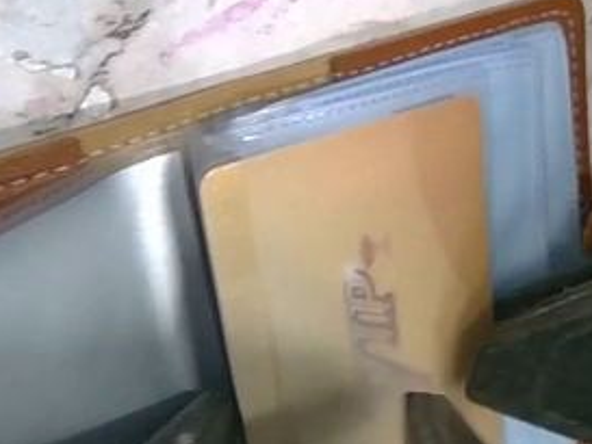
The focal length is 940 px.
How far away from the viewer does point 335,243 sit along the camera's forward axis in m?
0.155

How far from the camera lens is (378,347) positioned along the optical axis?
0.535ft

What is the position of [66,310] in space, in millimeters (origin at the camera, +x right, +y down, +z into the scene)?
(-31, 13, 132)

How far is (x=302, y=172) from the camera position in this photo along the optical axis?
15.0 cm

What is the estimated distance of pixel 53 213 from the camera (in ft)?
0.423

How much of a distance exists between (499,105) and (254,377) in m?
0.068

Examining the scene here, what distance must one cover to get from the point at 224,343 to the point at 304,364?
1.6 cm

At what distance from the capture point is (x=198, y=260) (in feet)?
0.470

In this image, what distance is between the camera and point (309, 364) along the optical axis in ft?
0.509

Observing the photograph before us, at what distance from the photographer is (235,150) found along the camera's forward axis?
14.3cm

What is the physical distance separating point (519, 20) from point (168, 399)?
0.311 feet

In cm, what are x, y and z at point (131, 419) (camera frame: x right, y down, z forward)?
(-2.4, 3.0, 14.0)

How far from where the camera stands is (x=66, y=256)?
131 mm

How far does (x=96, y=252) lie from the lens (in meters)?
0.133

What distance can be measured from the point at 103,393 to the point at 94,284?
0.016 metres

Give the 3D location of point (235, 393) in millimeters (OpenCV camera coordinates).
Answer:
(-10, 28, 150)
